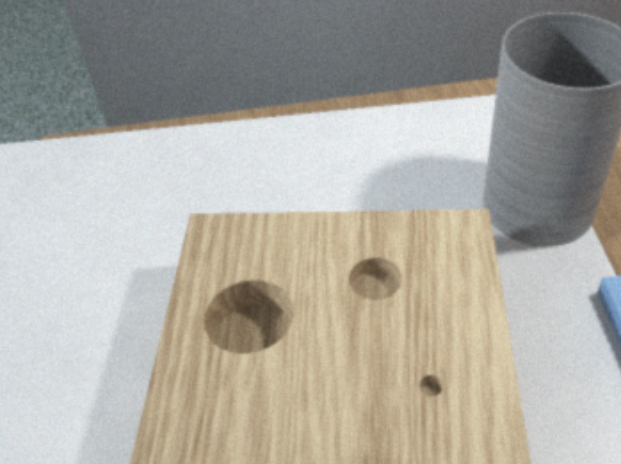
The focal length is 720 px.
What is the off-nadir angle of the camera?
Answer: about 42°
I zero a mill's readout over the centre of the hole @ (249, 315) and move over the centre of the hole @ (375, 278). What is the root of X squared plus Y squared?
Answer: about 7.3 centimetres
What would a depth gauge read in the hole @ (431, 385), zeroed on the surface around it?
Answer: about 0.7 centimetres
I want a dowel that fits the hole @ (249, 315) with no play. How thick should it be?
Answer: about 4.9 centimetres
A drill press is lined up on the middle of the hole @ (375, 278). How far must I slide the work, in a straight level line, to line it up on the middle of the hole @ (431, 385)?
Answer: about 7.4 centimetres
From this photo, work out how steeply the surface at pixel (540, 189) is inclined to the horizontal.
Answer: about 89°
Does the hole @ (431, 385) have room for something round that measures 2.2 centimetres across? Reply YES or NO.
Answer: NO
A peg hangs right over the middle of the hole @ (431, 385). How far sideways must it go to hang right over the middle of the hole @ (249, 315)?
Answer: about 10.6 centimetres
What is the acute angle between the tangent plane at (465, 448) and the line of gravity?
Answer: about 90°
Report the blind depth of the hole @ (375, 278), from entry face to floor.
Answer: about 1.2 centimetres
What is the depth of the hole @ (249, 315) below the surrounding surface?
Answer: about 2.3 centimetres
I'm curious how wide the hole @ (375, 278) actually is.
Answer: about 3.0 centimetres
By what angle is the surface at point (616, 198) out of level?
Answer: about 0°
